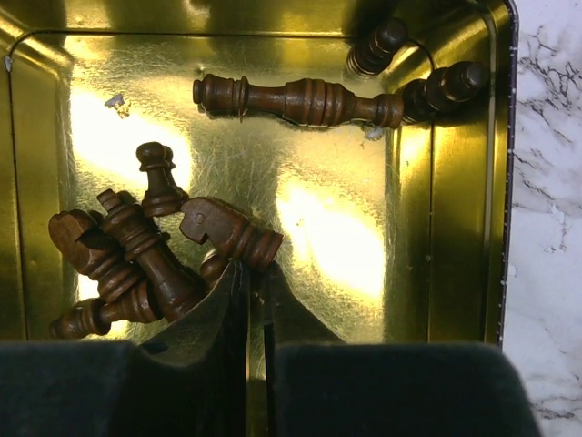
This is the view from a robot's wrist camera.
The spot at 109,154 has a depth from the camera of 15.5 cm.
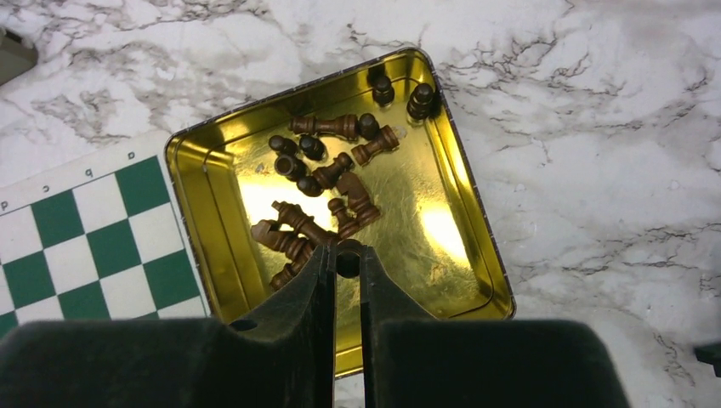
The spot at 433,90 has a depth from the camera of 22.1 cm.
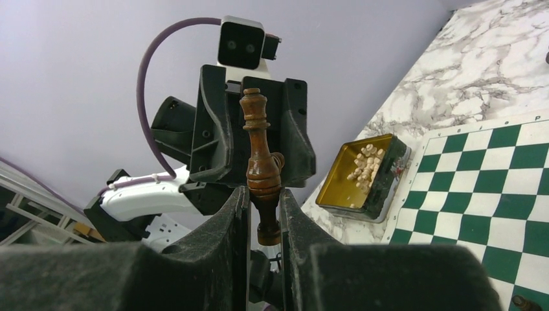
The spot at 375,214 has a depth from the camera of 51.1 cm.
